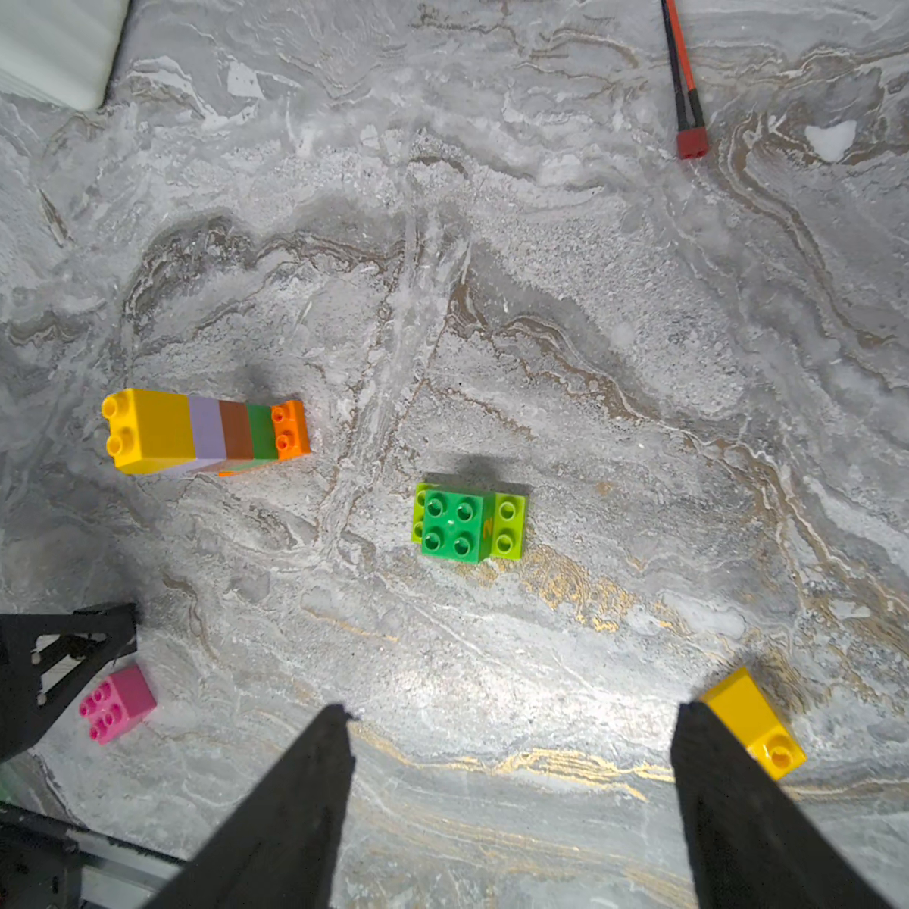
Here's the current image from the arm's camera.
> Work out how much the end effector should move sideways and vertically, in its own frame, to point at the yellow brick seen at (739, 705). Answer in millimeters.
Right: 98 millimeters / down: 111 millimeters
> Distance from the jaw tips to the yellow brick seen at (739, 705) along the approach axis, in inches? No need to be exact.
4 inches
